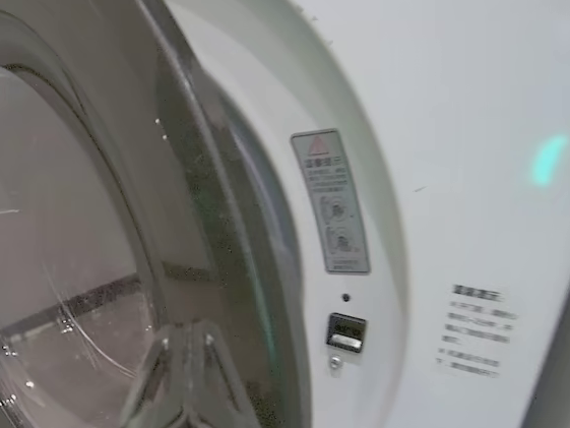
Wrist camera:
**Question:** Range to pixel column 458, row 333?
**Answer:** 26.8 centimeters

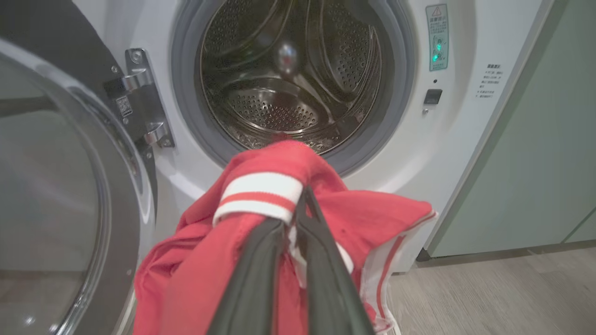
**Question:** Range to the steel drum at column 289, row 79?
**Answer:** 33.3 centimeters

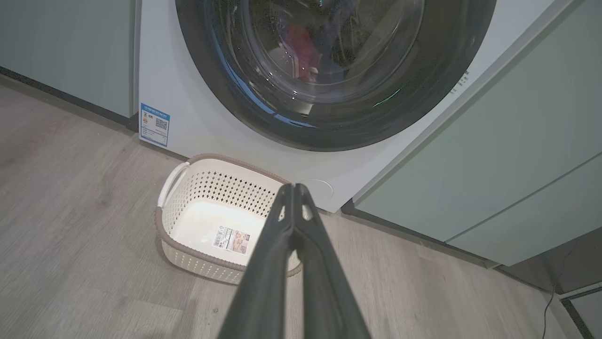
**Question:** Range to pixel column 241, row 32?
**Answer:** 41.0 centimeters

